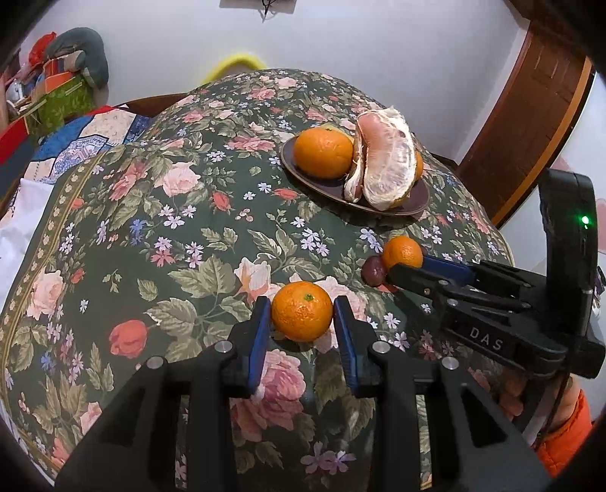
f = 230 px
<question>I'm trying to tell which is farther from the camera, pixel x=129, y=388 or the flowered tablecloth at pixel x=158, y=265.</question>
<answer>The flowered tablecloth at pixel x=158, y=265</answer>
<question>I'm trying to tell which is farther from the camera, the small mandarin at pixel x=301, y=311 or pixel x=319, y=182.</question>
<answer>Pixel x=319, y=182</answer>
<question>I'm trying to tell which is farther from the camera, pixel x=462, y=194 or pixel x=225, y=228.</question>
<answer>Pixel x=462, y=194</answer>
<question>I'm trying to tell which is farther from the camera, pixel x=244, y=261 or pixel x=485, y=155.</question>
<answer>Pixel x=485, y=155</answer>
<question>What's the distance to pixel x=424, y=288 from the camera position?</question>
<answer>14.1cm</answer>
